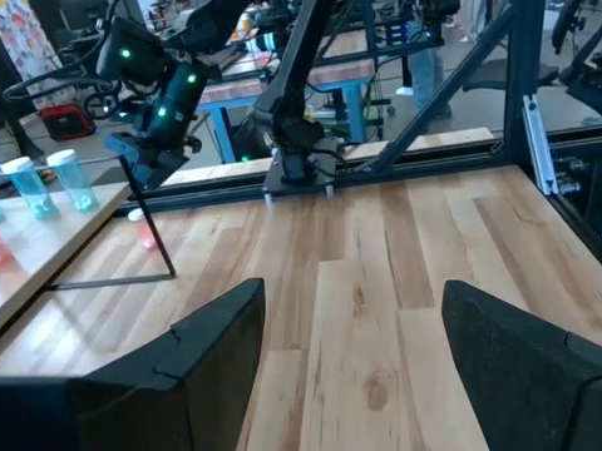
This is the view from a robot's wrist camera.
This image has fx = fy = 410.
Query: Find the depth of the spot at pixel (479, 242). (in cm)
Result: 49.3 cm.
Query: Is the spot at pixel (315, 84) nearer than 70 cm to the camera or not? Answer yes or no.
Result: No.
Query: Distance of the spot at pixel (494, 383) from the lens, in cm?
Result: 7.9 cm.
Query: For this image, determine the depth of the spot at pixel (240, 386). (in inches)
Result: 3.3 in.
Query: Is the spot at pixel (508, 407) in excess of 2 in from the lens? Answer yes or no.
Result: Yes.
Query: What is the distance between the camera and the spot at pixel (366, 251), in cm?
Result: 52.7 cm.
